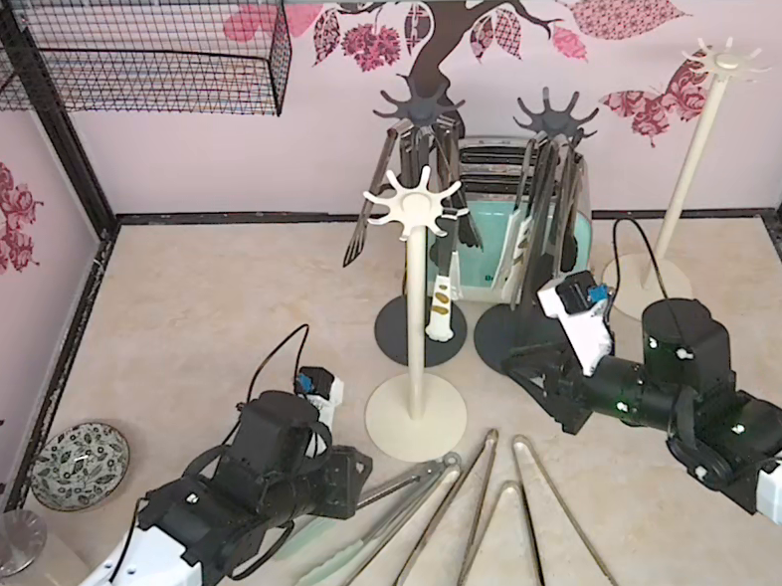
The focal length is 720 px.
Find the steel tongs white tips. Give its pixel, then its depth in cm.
(511, 268), 86.5 cm
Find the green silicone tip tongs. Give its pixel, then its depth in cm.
(319, 551), 87.5 cm
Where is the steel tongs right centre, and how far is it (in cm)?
(518, 445), 96.5 cm
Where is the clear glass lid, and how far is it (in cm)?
(9, 543), 73.1 cm
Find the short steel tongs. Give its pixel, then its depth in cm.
(510, 487), 92.3 cm
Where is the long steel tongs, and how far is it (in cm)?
(452, 471), 93.8 cm
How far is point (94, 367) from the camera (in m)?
1.038
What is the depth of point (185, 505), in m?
0.571
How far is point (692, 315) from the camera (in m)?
0.611
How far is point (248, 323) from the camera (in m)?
1.103
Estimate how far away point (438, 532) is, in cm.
88.9
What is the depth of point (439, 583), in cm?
85.5
